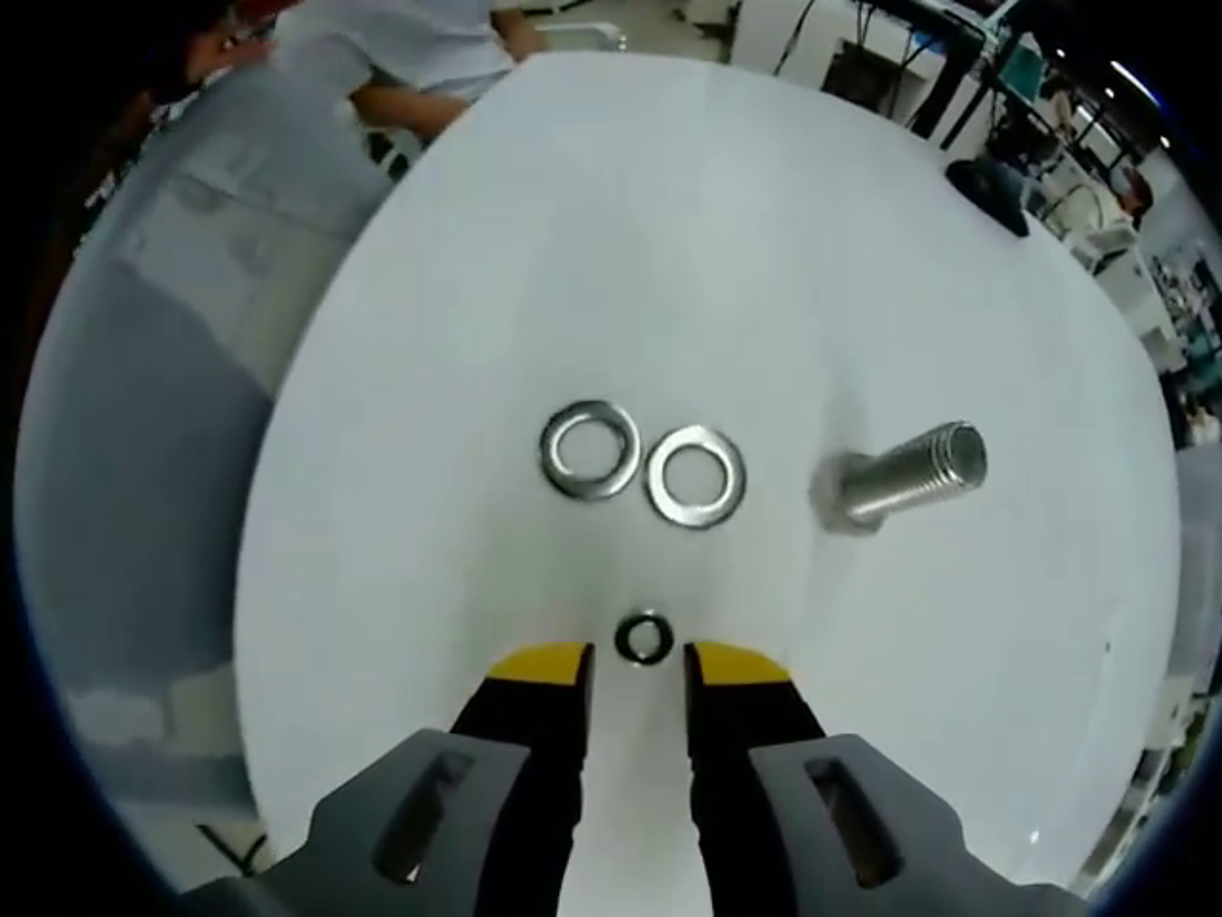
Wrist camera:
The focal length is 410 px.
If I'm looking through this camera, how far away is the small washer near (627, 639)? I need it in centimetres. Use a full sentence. Seen from the camera, the small washer near (627, 639) lies at a depth of 12.4 cm.
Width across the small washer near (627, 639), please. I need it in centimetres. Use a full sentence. A grasp on the small washer near (627, 639) requires a jaw opening of about 1.9 cm.
